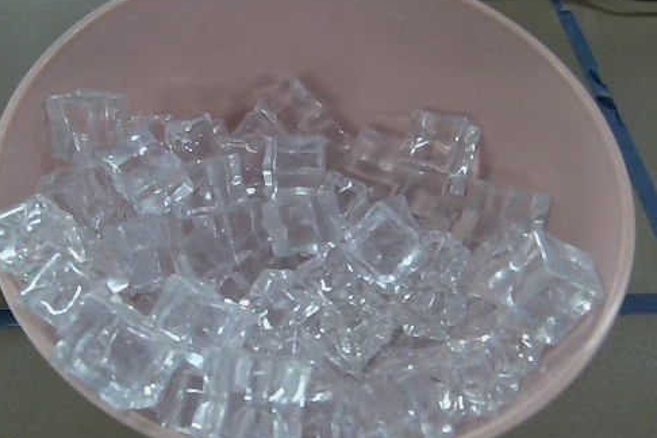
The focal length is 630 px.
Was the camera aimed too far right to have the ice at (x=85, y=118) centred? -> yes
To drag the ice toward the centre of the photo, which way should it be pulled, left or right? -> right
